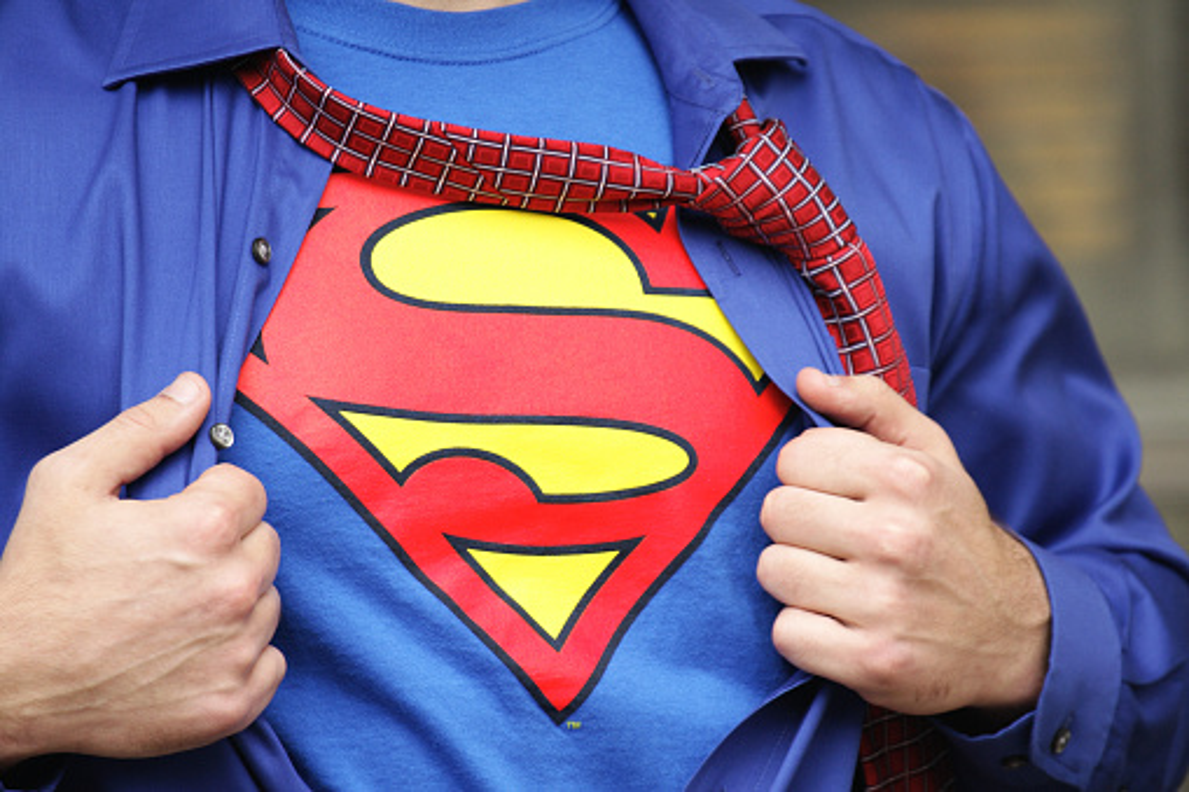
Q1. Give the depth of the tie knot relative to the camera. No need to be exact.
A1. 74 centimetres

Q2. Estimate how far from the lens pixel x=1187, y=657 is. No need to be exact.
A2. 82 centimetres

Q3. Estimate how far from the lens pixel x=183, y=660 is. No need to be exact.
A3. 65 centimetres

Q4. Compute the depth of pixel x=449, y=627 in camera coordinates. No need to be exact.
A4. 69 centimetres

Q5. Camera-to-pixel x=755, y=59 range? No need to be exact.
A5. 79 centimetres

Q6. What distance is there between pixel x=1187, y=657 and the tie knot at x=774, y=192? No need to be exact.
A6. 24 centimetres

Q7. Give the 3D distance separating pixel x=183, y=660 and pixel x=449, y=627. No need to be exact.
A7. 9 centimetres

